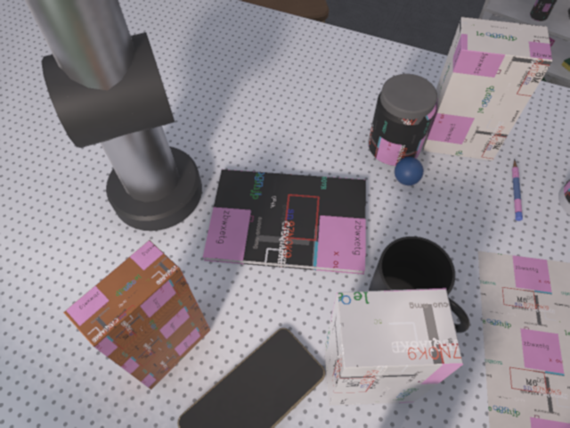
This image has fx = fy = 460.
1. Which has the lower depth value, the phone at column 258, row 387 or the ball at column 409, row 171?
phone
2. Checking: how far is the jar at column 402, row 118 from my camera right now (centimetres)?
58.2
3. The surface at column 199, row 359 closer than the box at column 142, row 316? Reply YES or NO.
NO
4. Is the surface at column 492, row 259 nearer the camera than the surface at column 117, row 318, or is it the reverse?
surface at column 117, row 318
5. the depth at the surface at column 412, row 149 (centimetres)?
63.1
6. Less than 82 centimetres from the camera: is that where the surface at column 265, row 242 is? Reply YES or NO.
YES
